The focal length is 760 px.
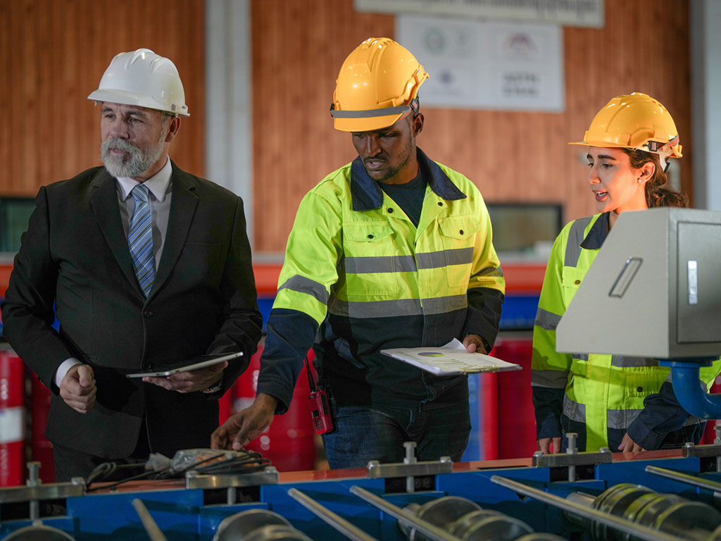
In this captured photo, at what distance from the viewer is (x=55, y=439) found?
1853mm

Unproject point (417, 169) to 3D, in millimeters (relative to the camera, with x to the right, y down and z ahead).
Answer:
(152, -267, 2008)

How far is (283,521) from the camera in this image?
3.26 feet

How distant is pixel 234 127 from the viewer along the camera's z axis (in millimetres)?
7098

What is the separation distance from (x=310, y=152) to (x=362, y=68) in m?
5.73

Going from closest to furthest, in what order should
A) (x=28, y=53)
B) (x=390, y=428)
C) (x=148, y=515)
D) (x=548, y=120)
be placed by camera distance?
(x=148, y=515), (x=390, y=428), (x=28, y=53), (x=548, y=120)

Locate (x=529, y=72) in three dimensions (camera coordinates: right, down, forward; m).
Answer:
(1.79, -2.10, 8.05)

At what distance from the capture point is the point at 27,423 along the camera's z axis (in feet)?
9.51

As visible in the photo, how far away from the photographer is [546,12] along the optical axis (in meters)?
7.98

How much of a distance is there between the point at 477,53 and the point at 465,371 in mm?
6889

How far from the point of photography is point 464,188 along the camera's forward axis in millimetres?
2023

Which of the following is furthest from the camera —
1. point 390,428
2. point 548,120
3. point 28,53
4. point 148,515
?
point 548,120

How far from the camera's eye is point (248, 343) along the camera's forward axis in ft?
6.23

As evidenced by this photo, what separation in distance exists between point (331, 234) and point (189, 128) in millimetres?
5753

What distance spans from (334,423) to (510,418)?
1.57m

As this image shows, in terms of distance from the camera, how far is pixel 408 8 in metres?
7.65

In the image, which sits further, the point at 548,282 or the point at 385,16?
the point at 385,16

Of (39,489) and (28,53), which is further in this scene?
(28,53)

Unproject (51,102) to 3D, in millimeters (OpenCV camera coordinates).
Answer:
(-2798, -1522, 6875)

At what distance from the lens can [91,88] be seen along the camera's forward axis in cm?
702

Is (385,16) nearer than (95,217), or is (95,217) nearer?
(95,217)

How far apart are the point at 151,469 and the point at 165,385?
0.53 m

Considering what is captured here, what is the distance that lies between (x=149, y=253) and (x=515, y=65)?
6785 mm
